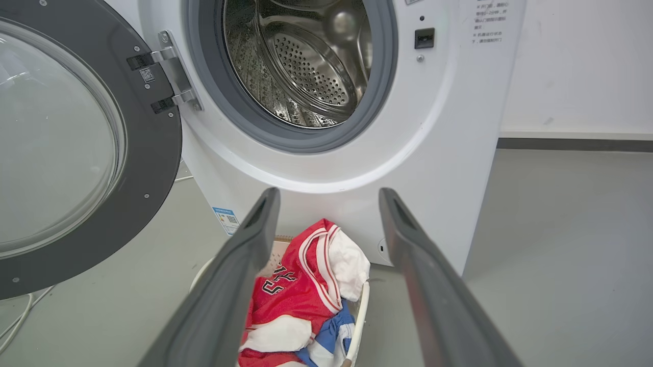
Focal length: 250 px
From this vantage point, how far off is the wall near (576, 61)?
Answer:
about 68.1 centimeters
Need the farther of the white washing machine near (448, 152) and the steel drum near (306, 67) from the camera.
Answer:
the steel drum
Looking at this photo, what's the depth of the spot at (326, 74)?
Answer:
about 74.2 centimeters
